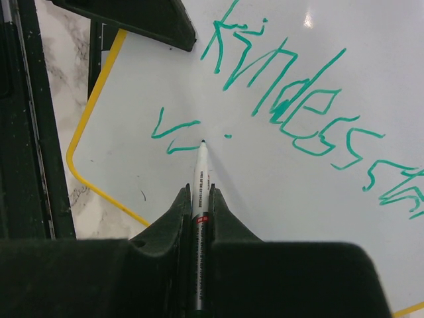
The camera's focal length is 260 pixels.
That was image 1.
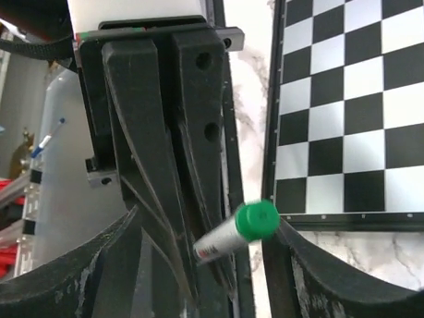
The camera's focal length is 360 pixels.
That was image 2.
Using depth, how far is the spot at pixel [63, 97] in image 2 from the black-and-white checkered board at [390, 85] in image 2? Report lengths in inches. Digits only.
29.6
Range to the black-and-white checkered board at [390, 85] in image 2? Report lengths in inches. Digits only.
12.3
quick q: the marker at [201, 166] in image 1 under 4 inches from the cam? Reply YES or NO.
NO
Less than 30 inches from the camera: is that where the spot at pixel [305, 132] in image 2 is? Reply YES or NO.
YES
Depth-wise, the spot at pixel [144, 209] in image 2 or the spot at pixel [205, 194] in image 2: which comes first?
spot at pixel [205, 194] in image 2
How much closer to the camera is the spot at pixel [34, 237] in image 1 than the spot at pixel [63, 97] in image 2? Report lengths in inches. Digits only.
21.3
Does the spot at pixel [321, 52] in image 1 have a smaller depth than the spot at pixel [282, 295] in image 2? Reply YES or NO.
NO
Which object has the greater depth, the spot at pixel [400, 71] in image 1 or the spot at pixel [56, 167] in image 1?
spot at pixel [56, 167] in image 1
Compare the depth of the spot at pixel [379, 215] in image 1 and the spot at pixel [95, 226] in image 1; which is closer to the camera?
spot at pixel [379, 215] in image 1
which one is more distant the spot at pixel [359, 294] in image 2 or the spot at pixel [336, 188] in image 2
spot at pixel [336, 188] in image 2
